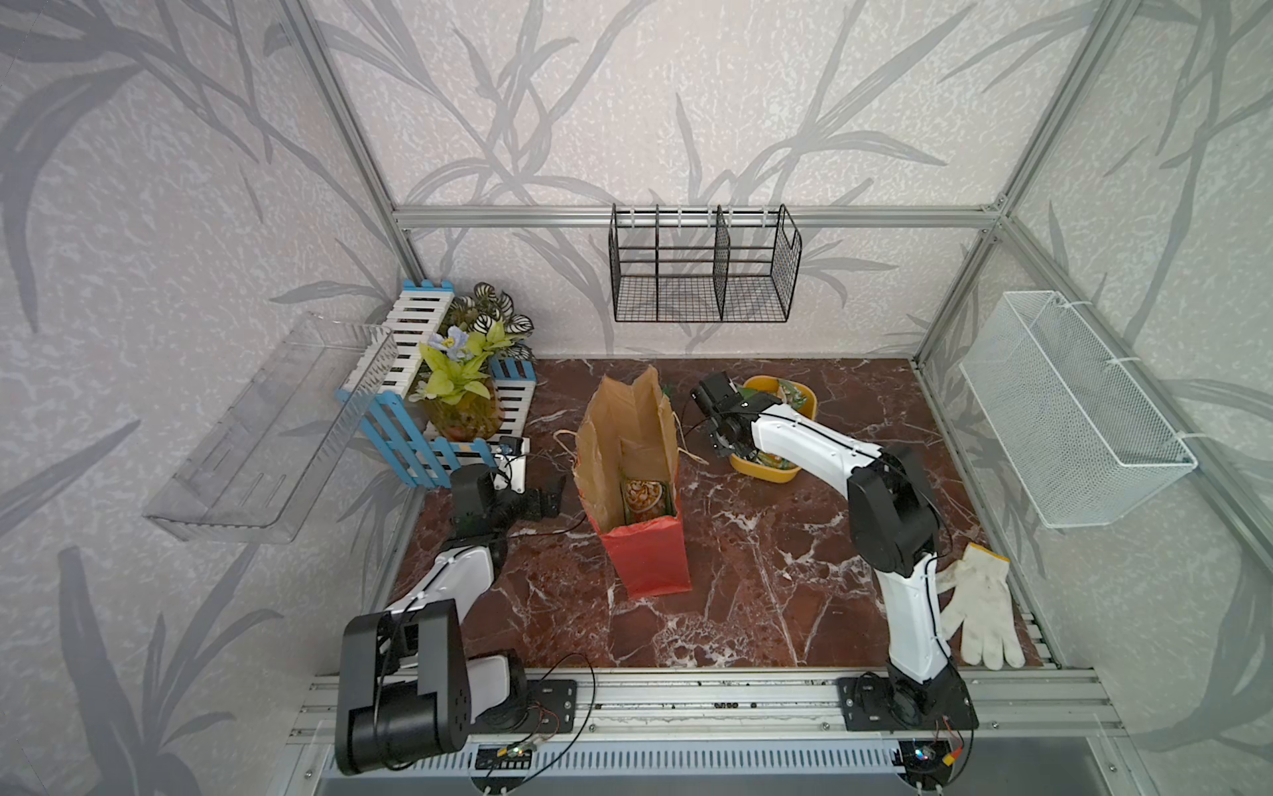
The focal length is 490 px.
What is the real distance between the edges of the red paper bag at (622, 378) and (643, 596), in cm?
37.5
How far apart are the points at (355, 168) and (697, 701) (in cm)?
107.5
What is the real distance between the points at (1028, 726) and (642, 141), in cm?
113.7
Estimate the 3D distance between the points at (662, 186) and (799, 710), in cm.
94.0
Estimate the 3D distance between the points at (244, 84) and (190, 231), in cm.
23.3
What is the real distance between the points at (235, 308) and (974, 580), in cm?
122.4
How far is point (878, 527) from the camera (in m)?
0.54
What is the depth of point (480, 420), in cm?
105.5
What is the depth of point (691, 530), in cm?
94.2
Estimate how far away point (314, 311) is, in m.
0.78
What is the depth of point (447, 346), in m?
0.85
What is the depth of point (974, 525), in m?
0.95
